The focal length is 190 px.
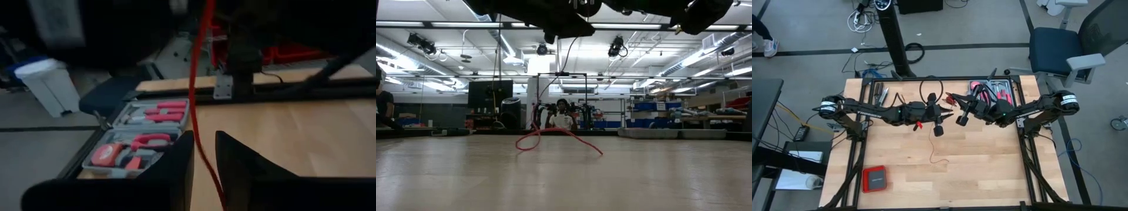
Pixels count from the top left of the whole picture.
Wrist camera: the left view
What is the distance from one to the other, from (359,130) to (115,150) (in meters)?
0.515

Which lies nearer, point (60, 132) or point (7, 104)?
point (60, 132)

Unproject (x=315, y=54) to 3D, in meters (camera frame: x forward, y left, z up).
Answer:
(1.642, -1.098, 0.457)

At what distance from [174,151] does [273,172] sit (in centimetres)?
3.7

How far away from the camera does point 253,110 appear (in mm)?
498

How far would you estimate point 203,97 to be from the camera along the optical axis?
56.2 cm

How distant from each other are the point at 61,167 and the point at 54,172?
0.189 ft

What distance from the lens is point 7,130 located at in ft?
7.149

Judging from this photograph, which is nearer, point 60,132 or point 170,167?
point 170,167

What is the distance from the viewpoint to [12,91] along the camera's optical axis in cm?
320.5

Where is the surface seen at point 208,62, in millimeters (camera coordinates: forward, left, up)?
(2752, -283, 647)

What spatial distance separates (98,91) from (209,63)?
5.695 feet

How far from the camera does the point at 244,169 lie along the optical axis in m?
0.065

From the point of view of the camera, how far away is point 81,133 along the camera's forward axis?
6.194ft

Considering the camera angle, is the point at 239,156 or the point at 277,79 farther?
the point at 277,79

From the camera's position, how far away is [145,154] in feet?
1.343

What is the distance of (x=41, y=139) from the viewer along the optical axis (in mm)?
1927

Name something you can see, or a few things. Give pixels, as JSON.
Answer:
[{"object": "red cord", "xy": [192, 100]}]
